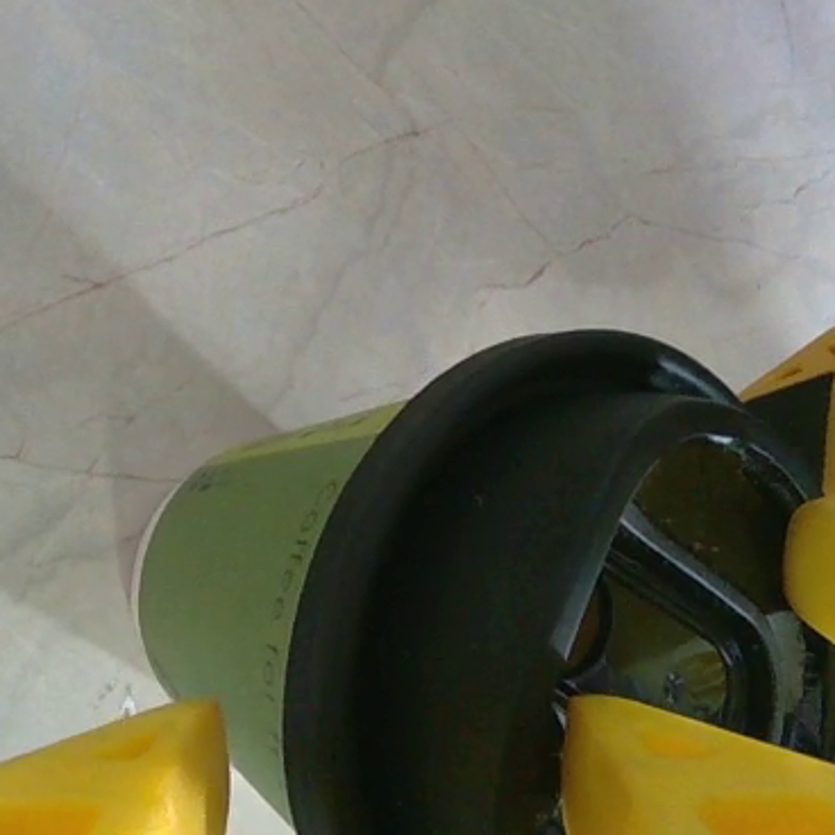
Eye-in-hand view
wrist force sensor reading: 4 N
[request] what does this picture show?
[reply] a green paper coffee cup with a black lid on a pale marble-look surface, with yellow gripper fingers at the edges.
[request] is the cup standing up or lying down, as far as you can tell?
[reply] lying on its side
[request] How far apart are the fingertips and the cup @ (239, 591)? A rough figure will do.
[reply] 2 inches
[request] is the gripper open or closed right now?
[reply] the gripper is open, with a gap between its yellow fingers.
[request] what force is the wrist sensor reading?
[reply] 4 N
